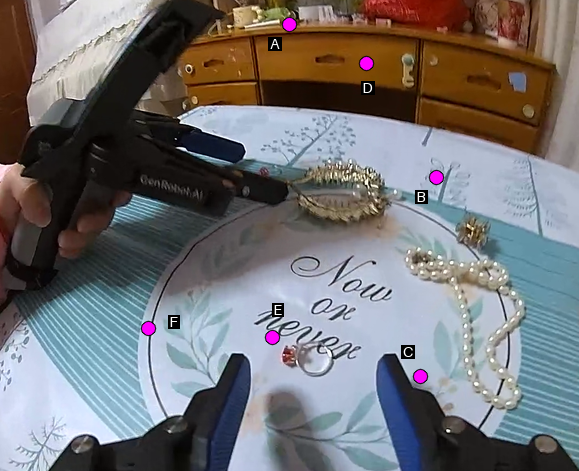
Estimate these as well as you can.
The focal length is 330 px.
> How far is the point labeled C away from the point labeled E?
3 inches
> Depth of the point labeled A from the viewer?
35 inches
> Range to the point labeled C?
5 inches
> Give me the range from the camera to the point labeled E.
6 inches
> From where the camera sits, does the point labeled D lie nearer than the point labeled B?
Nope
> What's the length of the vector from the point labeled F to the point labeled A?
40 inches
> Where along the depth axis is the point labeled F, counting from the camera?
7 inches
